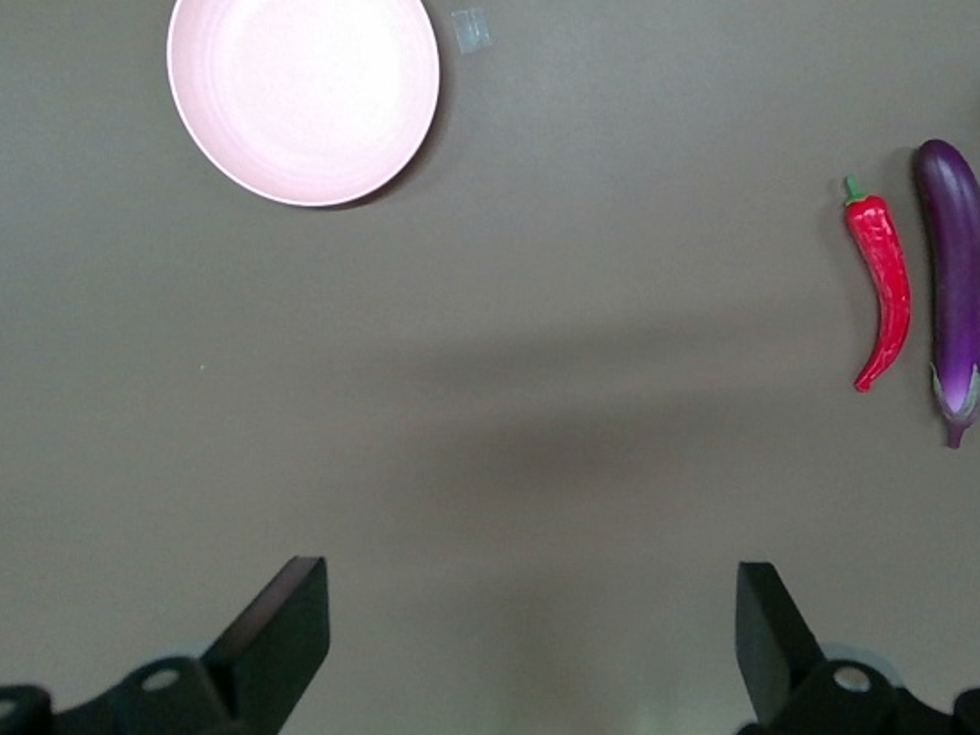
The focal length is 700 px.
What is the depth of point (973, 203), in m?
0.511
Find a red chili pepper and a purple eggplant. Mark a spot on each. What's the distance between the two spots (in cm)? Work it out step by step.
Red chili pepper: at (866, 210), depth ≈ 53.0 cm
Purple eggplant: at (945, 180), depth ≈ 51.2 cm
Offset across the image ≈ 5.6 cm
Depth offset = 53.0 − 51.2 = 1.8 cm
Straight-line distance = √(offset across the image² + depth offset²) = √(5.6² + 1.8²) = 5.9 cm
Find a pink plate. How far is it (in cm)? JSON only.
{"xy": [300, 36], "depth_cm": 51.2}
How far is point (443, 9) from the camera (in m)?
0.518
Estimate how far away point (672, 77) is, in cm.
52.9
